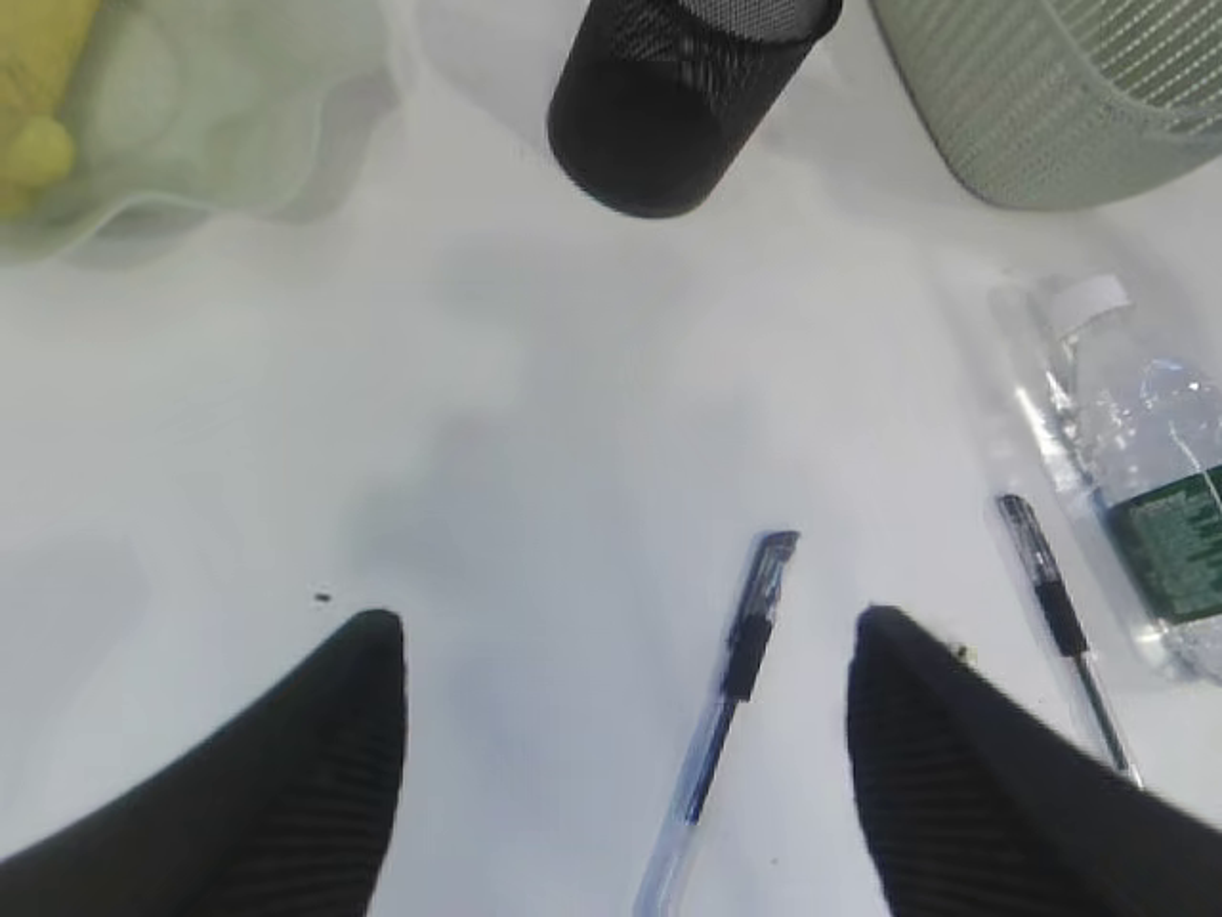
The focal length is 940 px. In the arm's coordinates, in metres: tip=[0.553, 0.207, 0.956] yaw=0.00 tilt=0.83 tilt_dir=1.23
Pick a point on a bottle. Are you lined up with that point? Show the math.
Bottle: pixel (1146, 518)
Going straight down, the gripper lands at: (404, 758)
Offset right in the picture ≈ 0.285 m
Offset up in the picture ≈ 0.100 m
Picture right, in the arm's axes = (cos(yaw), sin(yaw)) = (cos(0.00), sin(0.00)) = (1.000, 0.000)
Picture up, in the arm's axes = (-sin(yaw), cos(yaw)) = (0.000, 1.000)
Move = offset right * picture right + offset up * picture up = 0.285 * (1.000, 0.000) + 0.100 * (0.000, 1.000) = (0.285, 0.100) m
Goal = tip + move = (0.553, 0.207) + (0.285, 0.100) = (0.838, 0.307) m
Distance to move = sqrt(0.285^2 + 0.100^2) = 0.302 m
Lined up (within 0.02 m)? 0.302 >= 0.02, so no
